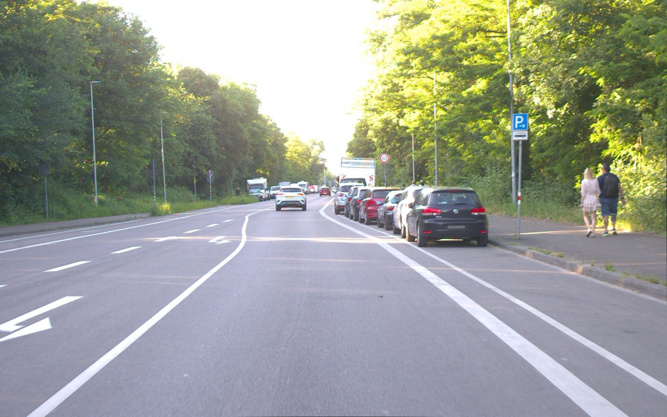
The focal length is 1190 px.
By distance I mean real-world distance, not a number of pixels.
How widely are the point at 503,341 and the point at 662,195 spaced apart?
62.9 feet

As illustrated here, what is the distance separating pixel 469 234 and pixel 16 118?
28522 millimetres

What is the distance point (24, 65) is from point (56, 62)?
2315 mm

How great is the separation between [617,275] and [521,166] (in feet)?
99.9

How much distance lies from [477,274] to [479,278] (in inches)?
28.6

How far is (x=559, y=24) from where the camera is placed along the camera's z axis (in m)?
37.9

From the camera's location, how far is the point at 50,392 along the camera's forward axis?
8.83 m

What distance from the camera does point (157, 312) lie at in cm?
1438

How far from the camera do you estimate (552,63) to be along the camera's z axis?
37780mm

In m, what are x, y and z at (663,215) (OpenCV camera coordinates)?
(8.42, 0.28, 30.21)

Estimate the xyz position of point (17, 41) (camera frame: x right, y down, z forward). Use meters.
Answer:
(-14.20, -7.31, 53.86)

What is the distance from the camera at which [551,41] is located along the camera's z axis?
3836 cm

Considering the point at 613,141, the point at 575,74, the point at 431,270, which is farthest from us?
the point at 613,141

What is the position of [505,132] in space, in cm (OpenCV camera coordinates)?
(763, -314, 5213)

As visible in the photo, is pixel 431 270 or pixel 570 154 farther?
pixel 570 154

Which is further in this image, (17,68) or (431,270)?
(17,68)

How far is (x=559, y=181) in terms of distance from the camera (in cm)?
4612

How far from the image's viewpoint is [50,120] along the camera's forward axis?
191ft

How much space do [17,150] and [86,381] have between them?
4877 centimetres

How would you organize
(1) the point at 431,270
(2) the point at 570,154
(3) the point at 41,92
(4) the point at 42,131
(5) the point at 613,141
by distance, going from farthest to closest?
(4) the point at 42,131 → (3) the point at 41,92 → (2) the point at 570,154 → (5) the point at 613,141 → (1) the point at 431,270

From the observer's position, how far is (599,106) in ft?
125

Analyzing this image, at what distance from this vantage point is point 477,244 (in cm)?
2952

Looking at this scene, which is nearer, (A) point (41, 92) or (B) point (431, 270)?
(B) point (431, 270)
